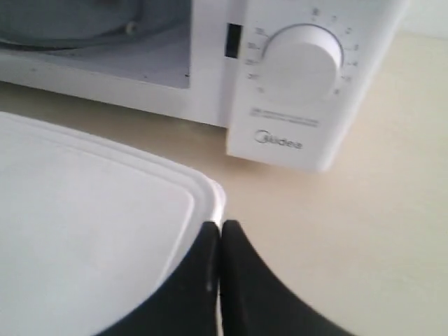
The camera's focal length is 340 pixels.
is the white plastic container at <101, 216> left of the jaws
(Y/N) Y
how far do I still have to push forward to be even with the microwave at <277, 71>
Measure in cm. Counting only the direction the gripper points, the microwave at <277, 71> is ahead of the jaw tips by 9.8 cm.
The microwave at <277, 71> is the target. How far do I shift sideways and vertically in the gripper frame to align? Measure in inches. The in-plane displacement from the gripper axis to the microwave at <277, 71> amounts to 1.3 in right and 1.8 in up.
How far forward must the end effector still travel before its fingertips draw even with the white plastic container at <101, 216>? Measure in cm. Only counting the approach direction, the white plastic container at <101, 216> is forward of the fingertip plane by 11.7 cm.
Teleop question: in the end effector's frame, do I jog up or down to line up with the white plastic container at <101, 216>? In the gripper's own frame, pointing straight at the white plastic container at <101, 216> requires the gripper to move down.
